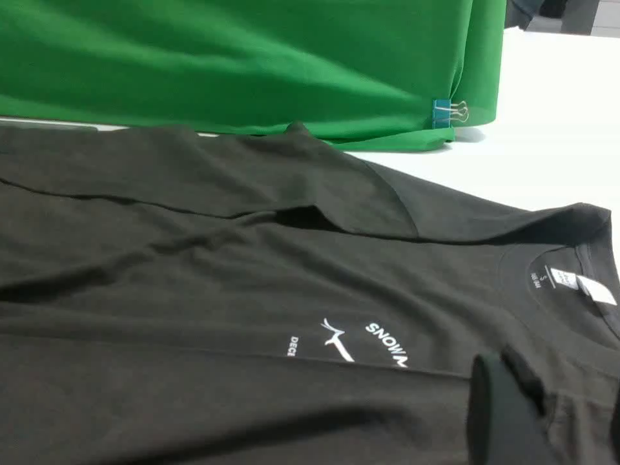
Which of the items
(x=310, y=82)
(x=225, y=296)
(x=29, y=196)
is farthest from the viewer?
(x=310, y=82)

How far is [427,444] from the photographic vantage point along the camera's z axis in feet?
0.99

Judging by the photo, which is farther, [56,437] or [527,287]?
[527,287]

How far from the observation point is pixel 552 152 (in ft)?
2.15

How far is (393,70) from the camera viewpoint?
2.093ft

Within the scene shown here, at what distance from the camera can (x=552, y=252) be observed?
0.47 metres

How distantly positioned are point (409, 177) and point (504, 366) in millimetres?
488

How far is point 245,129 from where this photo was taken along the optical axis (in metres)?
0.68

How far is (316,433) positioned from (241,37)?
0.46 m

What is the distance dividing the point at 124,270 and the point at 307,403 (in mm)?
185

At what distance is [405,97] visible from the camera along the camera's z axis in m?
0.65

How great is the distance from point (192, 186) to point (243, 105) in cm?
15.2

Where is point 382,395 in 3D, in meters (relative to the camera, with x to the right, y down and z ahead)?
(0.041, 0.093, 0.329)

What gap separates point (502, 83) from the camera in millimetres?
902

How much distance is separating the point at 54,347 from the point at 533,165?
19.44 inches

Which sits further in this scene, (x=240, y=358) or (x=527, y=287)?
(x=527, y=287)

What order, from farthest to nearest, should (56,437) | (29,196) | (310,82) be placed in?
(310,82) > (29,196) > (56,437)

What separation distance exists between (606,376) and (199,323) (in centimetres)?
25.6

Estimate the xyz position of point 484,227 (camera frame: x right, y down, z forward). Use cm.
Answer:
(14.9, -0.4, 49.1)

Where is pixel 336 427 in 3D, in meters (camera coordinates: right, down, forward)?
(0.014, 0.104, 0.312)

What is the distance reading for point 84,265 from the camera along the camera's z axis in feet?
1.42

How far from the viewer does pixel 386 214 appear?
0.52m

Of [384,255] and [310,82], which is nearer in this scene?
[384,255]
